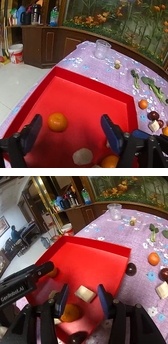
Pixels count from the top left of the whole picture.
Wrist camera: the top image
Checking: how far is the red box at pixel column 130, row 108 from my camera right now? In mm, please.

230 millimetres

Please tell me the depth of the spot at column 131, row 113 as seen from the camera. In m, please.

0.216 metres

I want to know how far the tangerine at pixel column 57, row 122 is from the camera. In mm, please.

137 millimetres

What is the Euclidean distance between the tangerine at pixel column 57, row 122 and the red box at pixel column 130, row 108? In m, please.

0.194 metres

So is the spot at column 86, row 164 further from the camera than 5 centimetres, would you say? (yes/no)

yes

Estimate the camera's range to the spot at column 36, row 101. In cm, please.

17.7 centimetres

